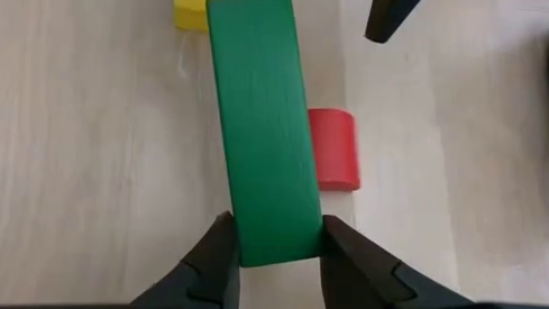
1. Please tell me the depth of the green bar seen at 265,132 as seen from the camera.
Approximately 9.5 cm.
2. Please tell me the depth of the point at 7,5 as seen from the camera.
Approximately 14.6 cm.
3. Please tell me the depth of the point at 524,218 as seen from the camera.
Approximately 18.0 cm.
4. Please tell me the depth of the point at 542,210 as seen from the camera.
Approximately 18.3 cm.
